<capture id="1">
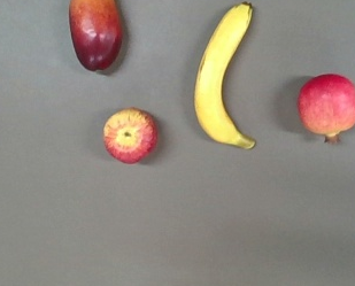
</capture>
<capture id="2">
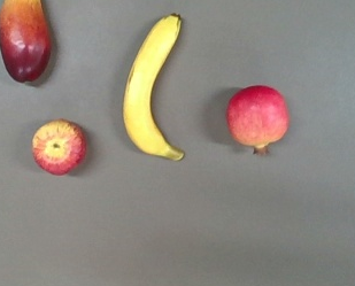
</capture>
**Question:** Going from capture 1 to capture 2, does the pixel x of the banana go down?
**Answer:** Yes.

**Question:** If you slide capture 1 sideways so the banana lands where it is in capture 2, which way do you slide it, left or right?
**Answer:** Left.

